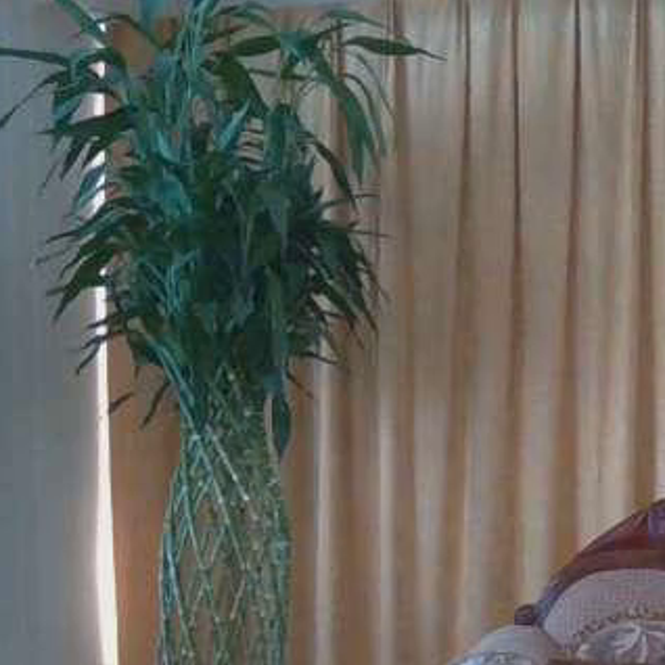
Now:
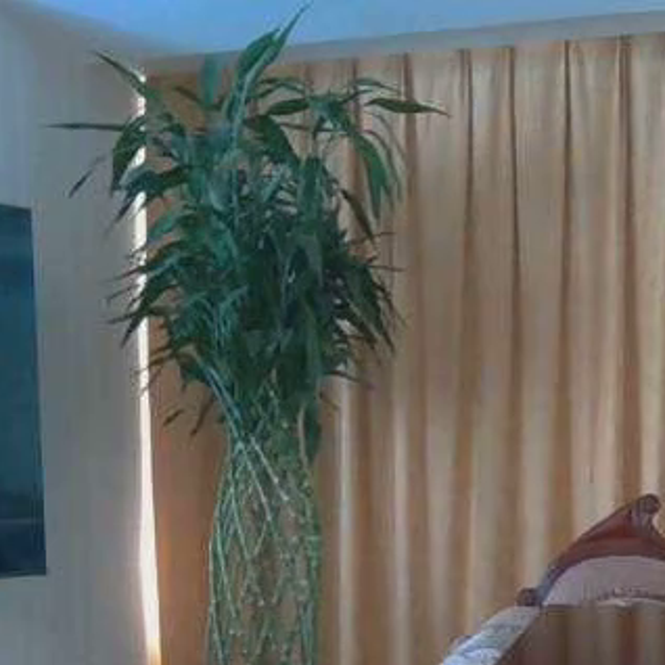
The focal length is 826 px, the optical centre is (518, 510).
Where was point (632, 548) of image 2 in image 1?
[647, 560]
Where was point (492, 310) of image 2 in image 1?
[490, 288]
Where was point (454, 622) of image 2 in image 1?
[445, 640]
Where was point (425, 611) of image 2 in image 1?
[412, 624]
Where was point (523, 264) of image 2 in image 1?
[525, 236]
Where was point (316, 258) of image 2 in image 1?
[282, 218]
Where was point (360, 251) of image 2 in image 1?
[339, 216]
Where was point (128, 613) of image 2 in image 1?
[81, 623]
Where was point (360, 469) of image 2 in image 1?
[341, 465]
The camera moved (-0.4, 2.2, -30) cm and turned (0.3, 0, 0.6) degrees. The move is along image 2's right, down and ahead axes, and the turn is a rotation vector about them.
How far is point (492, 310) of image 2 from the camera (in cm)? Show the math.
Same point in image 1: (490, 288)
Lens distortion: small
Corrected for the turn = (490, 288) rotated by (-0.3, 0, -0.6) degrees = (488, 293)
Disparity in y = 293 - 310 = -17 px
Pixels from centre = 293 - 510 = -217 px
Depth = (focal length * move down - pixels from centre * move ahead) / disparity = (826 * 2.2 - (-217) * (-30)) / (-17) = (1817.2 - 6510) / (-17) = -4692.8 / (-17) = 276.0 cm
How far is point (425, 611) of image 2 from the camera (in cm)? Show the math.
Same point in image 1: (412, 624)
Lens distortion: small
Corrected for the turn = (412, 624) rotated by (-0.3, 0, -0.6) degrees = (413, 630)
Disparity in y = 630 - 611 = 19 px
Pixels from centre = 630 - 510 = 120 px
Depth = (focal length * move down - pixels from centre * move ahead) / disparity = (826 * 2.2 - 120 * (-30)) / 19 = (1817.2 - (-3600)) / 19 = 5417.2 / 19 = 285.1 cm
